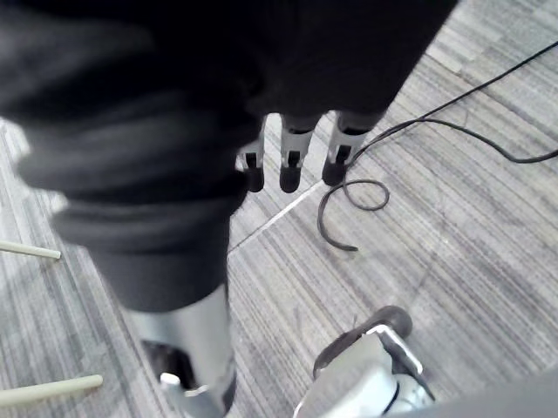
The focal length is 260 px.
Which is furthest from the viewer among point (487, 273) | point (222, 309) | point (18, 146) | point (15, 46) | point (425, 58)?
point (18, 146)

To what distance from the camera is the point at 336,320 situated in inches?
18.55

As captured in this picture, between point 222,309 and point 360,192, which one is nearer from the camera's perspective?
point 222,309

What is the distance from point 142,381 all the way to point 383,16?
676mm

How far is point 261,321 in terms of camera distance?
1.660 feet

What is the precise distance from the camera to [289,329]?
488mm

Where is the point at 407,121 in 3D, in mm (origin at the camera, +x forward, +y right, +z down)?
(530, 272, -193)

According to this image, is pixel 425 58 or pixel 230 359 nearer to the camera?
pixel 230 359

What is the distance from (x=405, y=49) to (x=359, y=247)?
45.9 centimetres

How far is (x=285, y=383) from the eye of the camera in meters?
0.465

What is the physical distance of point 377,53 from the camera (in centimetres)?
6.5

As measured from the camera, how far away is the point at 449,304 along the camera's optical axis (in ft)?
1.422

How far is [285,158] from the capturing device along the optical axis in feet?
0.540

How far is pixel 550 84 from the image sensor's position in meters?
0.474

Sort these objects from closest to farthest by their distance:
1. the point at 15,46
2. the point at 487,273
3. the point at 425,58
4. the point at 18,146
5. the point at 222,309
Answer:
the point at 15,46
the point at 222,309
the point at 487,273
the point at 425,58
the point at 18,146

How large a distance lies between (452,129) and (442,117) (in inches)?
1.21

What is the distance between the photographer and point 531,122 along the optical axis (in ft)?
1.536

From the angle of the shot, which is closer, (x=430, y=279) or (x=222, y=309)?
(x=222, y=309)

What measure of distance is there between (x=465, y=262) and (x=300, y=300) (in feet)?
0.942

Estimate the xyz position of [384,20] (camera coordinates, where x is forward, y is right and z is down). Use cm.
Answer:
(5.5, 2.4, -4.1)

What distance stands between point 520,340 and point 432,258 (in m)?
0.168

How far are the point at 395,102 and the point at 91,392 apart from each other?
2.918 feet

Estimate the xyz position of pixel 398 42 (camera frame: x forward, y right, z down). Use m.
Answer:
(0.062, 0.030, -0.041)
